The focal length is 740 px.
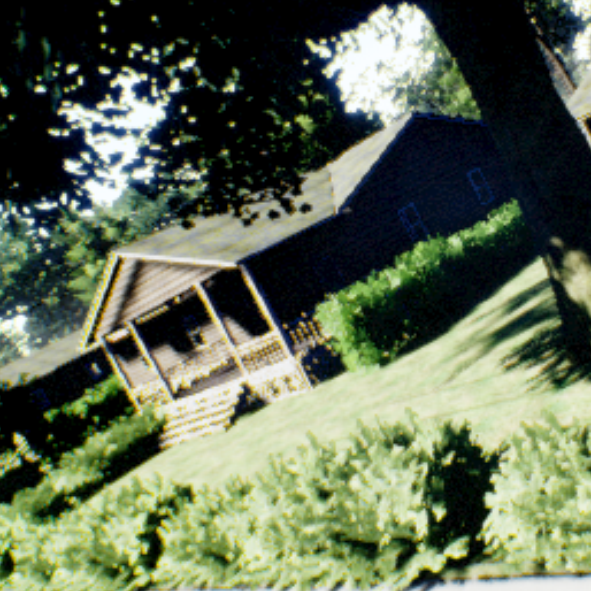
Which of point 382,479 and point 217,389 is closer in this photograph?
point 382,479

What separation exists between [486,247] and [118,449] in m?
14.1

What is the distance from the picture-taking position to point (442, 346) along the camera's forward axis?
19.3 m

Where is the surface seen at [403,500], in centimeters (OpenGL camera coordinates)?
(131, -233, -876)

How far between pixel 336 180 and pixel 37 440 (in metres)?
20.4

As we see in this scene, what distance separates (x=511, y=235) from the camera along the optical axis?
24782mm

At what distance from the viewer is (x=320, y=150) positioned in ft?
140

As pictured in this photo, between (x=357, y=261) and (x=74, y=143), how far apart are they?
616 inches

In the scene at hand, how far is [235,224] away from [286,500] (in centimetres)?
1692

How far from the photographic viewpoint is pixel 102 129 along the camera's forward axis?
49.5ft

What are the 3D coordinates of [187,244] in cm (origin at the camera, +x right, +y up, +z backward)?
(-323, 177, -2521)

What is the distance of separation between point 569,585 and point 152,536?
342 inches

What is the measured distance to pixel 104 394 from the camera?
138 feet

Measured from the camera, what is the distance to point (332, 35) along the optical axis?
14.1m

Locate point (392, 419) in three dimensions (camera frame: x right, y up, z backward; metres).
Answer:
(2.09, -2.51, -15.54)

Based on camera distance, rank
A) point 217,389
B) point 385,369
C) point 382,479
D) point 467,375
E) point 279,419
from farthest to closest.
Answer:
1. point 217,389
2. point 279,419
3. point 385,369
4. point 467,375
5. point 382,479

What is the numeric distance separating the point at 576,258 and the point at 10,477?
3375cm

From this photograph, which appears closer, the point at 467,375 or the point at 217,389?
the point at 467,375

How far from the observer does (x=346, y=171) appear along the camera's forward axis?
94.9 feet

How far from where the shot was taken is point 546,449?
23.3 feet

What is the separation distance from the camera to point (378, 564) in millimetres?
8880

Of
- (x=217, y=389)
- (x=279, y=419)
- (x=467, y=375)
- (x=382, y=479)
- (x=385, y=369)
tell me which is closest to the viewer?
(x=382, y=479)
